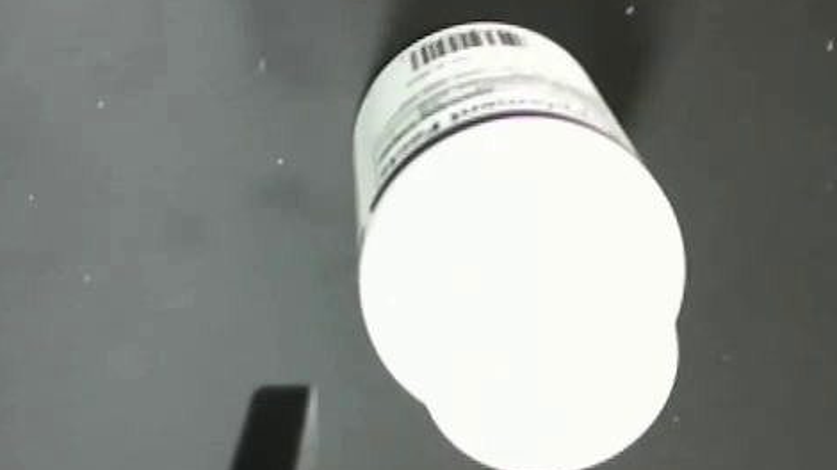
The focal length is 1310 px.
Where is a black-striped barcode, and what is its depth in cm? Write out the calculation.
Location: (451, 41)
Edge pixels: (409, 55), (517, 32)
Size in the image = √((517 - 409)² + (55 - 32)²) = 110 px
Actual size ≈ 2.3 cm
Distance = focal length × actual size / size in the image = 1310 × 2.3 / 110 = 27.4 cm
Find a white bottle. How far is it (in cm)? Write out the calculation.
Location: (522, 246)
Edge pixels: (360, 256), (680, 242)
Size in the image = √((680 - 360)² + (256 - 242)²) = 320 px
Actual size ≈ 5.3 cm
Distance = focal length × actual size / size in the image = 1310 × 5.3 / 320 = 21.7 cm
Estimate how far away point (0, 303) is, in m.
0.299
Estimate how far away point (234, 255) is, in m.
0.298
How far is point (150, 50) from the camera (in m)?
0.276
